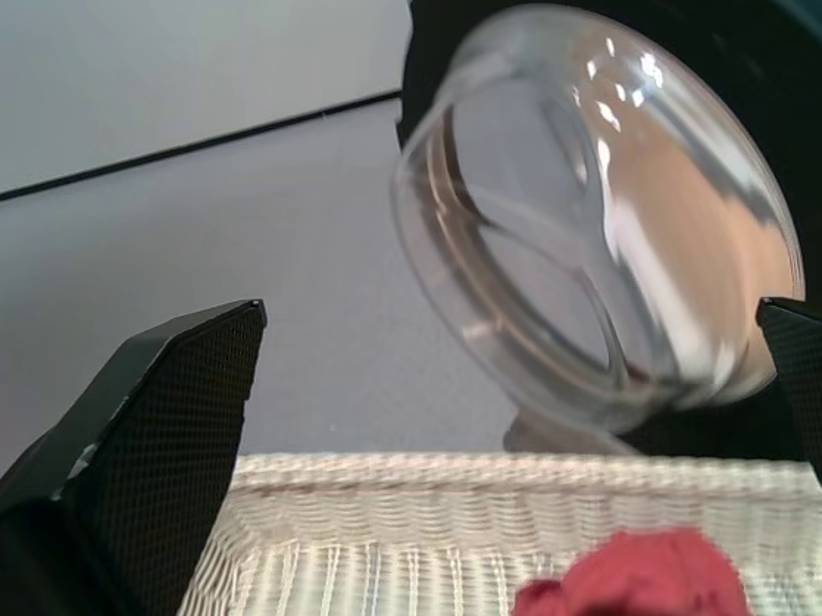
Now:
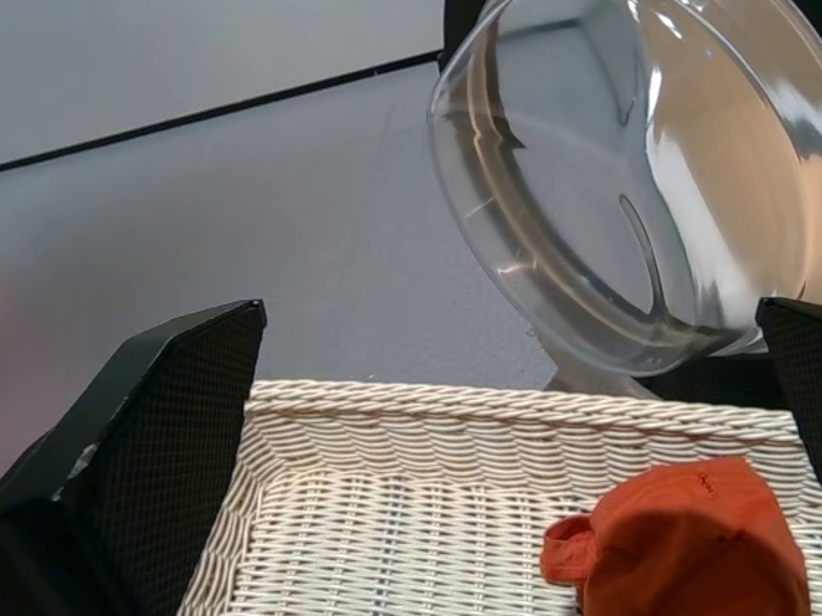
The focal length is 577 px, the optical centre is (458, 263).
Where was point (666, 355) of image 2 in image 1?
[629, 407]
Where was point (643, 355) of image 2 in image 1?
[606, 408]
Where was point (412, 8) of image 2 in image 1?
[358, 53]
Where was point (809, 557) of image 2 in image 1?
[762, 595]
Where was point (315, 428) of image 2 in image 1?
[291, 500]
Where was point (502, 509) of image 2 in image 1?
[477, 569]
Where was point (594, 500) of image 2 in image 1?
[565, 557]
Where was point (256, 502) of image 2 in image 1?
[231, 580]
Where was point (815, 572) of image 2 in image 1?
[768, 608]
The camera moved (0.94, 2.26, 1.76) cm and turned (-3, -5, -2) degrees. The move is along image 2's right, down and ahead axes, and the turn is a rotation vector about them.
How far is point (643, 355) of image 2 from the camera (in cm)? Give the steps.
In image 1: (606, 408)
Lens distortion: small
Corrected for the turn = (606, 408) rotated by (3, 5, 2) degrees = (654, 386)
Shift in y = 386 - 355 = 31 px
Pixels from centre = 386 - 263 = 123 px
Depth = (focal length · move down - pixels from centre · move ahead) / shift = (577 · 2.26 - 123 · 1.76) / 31 = (1304.02 - 216.48) / 31 = 1087.54 / 31 = 35.1 cm
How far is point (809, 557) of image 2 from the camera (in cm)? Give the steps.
In image 1: (762, 595)
Lens distortion: small
Corrected for the turn = (762, 595) rotated by (3, 5, 2) degrees = (807, 583)
Shift in y = 583 - 557 = 26 px
Pixels from centre = 583 - 263 = 320 px
Depth = (focal length · move down - pixels from centre · move ahead) / shift = (577 · 2.26 - 320 · 1.76) / 26 = (1304.02 - 563.2) / 26 = 740.82 / 26 = 28.5 cm
